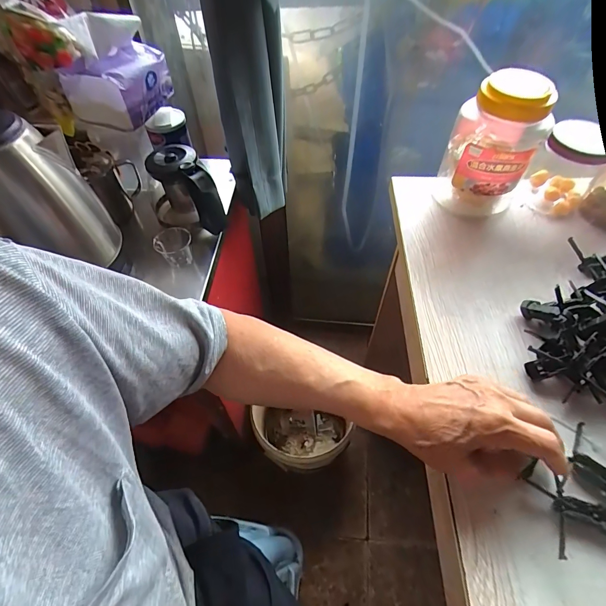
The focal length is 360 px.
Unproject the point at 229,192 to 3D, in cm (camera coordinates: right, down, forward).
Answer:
(-16.0, -24.0, 78.4)

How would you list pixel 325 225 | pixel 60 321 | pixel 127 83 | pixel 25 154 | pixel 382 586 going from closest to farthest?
pixel 60 321
pixel 25 154
pixel 127 83
pixel 382 586
pixel 325 225

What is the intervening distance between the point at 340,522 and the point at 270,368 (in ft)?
2.682

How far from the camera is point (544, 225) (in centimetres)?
53.5

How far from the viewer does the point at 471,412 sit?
297 millimetres

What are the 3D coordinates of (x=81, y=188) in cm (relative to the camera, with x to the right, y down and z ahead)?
(-27.4, -14.2, 44.7)

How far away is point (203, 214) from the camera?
1.930 feet

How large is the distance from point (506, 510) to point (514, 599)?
61 millimetres

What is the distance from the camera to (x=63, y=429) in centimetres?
21.3

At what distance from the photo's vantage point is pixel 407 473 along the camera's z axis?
1.017m

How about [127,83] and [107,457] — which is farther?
[127,83]

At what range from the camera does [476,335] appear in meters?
0.422

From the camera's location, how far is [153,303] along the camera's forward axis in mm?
304

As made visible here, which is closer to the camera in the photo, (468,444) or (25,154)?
(468,444)

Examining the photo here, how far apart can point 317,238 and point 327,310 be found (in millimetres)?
290

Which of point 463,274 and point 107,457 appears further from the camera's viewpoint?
point 463,274

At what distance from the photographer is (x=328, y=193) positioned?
1196 mm

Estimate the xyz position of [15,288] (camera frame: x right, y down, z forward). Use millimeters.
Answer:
(-154, -8, 193)

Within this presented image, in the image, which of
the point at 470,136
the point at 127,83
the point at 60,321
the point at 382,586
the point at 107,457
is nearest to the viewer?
the point at 60,321

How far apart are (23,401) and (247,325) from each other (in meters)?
0.206

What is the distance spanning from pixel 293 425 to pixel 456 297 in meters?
0.721

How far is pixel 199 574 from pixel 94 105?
58.3cm

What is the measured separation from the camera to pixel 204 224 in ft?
1.931
